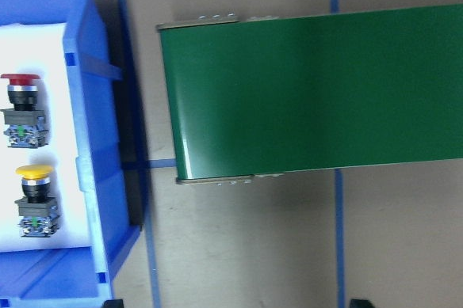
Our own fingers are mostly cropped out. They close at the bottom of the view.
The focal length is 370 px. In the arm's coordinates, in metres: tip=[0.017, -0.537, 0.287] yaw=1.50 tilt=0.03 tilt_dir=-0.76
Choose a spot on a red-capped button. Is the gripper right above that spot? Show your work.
Red-capped button: at (17, 78)
Going straight down, the gripper lands at: (227, 188)
Gap right in the picture: about -0.212 m
Gap up in the picture: about 0.129 m
Picture right, in the arm's axes = (cos(yaw), sin(yaw)) = (cos(1.50), sin(1.50)) = (0.071, 0.997)
Picture up, in the arm's axes = (-sin(yaw), cos(yaw)) = (-0.997, 0.071)
Move = gap right * picture right + gap up * picture up = -0.212 * (0.071, 0.997) + 0.129 * (-0.997, 0.071) = (-0.144, -0.202) m
Goal = tip + move = (0.017, -0.537) + (-0.144, -0.202) = (-0.127, -0.739) m
Distance to move = sqrt((-0.144)^2 + (-0.202)^2) = 0.248 m
Lined up (within 0.02 m)? 0.248 >= 0.02, so no
